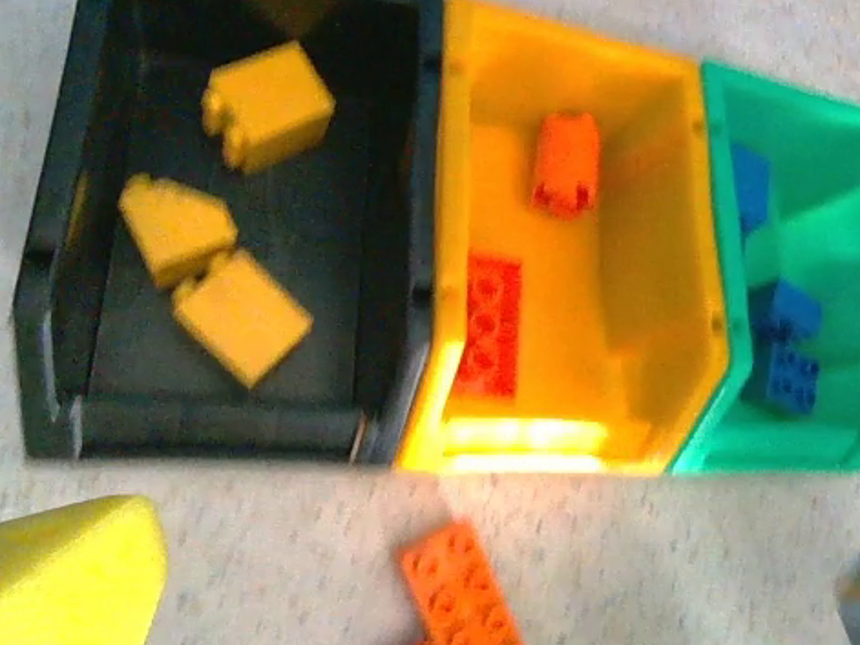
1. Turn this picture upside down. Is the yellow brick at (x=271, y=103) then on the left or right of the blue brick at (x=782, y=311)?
Right
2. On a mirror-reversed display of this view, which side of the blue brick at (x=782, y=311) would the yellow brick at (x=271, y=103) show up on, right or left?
Right
